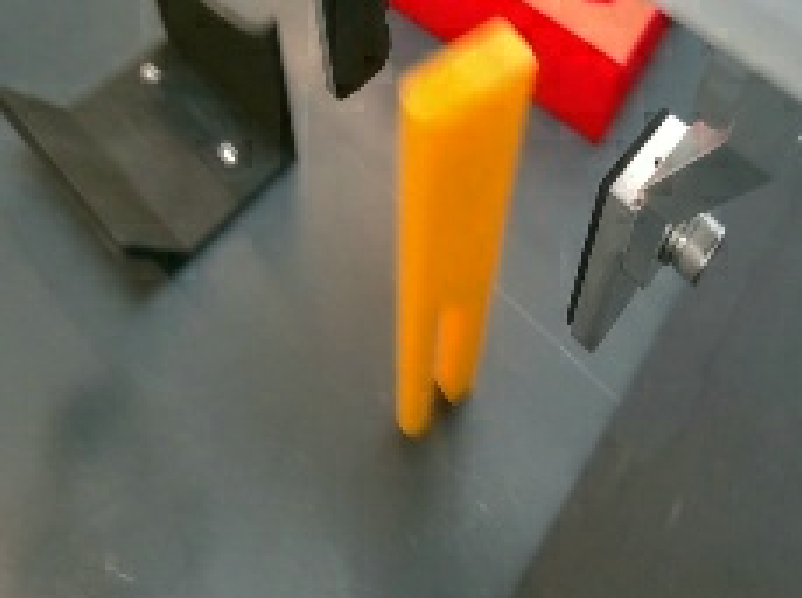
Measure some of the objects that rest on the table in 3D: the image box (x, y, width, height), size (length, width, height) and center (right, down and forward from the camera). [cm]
- orange plastic block: [396, 21, 143, 416]; [21.5, 3.4, 15.1]; [3.3, -8.1, 25.3] cm

